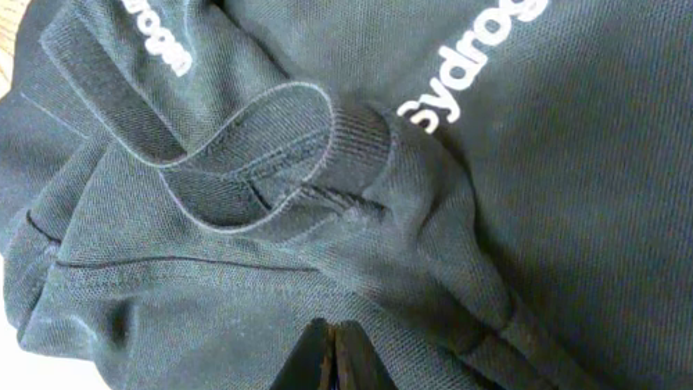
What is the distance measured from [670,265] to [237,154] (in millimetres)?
105

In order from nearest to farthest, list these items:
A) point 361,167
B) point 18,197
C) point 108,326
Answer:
point 361,167, point 108,326, point 18,197

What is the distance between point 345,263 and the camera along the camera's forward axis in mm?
113

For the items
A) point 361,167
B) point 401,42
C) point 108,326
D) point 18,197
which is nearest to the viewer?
point 361,167

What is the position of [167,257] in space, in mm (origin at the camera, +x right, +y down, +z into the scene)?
(-56, 19, 140)

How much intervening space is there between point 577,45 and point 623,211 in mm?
40

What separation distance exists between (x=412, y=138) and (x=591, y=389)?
0.071 m

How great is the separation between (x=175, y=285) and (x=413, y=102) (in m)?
0.093

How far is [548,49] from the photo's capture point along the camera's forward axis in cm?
10.8

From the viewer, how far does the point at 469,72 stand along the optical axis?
11.7 centimetres

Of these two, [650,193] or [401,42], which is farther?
[401,42]

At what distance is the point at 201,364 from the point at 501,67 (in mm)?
122

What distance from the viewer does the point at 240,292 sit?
139mm

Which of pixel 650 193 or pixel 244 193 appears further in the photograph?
pixel 244 193

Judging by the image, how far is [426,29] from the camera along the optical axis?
123mm

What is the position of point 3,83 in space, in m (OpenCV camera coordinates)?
(-0.183, -0.059, 0.230)

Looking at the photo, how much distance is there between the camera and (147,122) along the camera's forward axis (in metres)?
0.138

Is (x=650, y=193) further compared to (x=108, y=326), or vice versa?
(x=108, y=326)

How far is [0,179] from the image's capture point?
0.616 feet

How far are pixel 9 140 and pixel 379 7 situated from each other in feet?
0.560

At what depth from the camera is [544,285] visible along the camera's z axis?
4.39 inches

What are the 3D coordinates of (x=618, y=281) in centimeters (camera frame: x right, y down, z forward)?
(6.2, 2.0, 10.5)

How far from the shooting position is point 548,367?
107 millimetres
